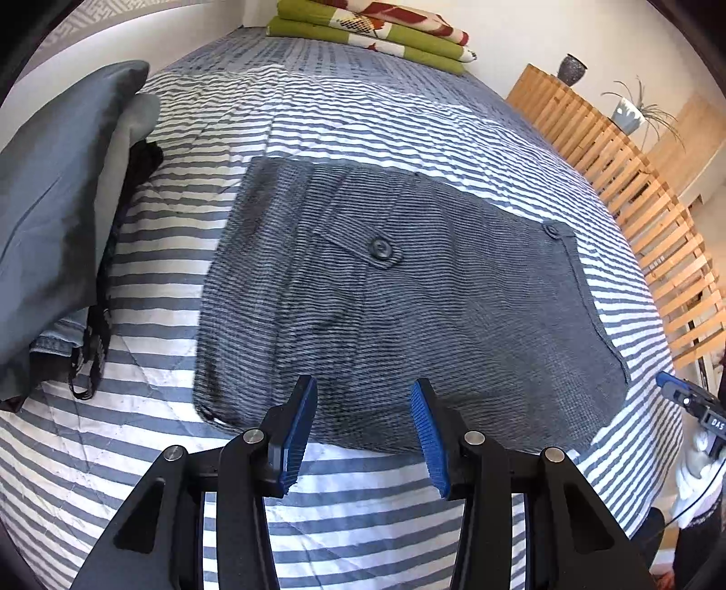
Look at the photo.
Query: Does the spot at pixel (353, 544) fall at a range of less than 90 mm from the camera?
Result: No
Query: Relative to the camera, is the striped bedspread @ (363, 113) nearer than the grey checked pants @ (408, 299)?
Result: No
Query: Along the viewing direction, how far away is the spot at pixel (240, 257)?
Result: Roughly 181 mm.
Query: Calculate the distance from the grey checked pants @ (408, 299) to the striped bedspread @ (363, 113).
Result: Somewhere around 378 mm.
Query: The spot at pixel (269, 336): less than 90 mm from camera?
Result: No
Query: How much farther than the spot at pixel (327, 206) is the spot at pixel (282, 76) from the camera?
Result: It's 210 mm deeper.
Query: Tell me how far into the scene the spot at pixel (503, 220) sits, measured from the camera.
Result: About 277 mm.
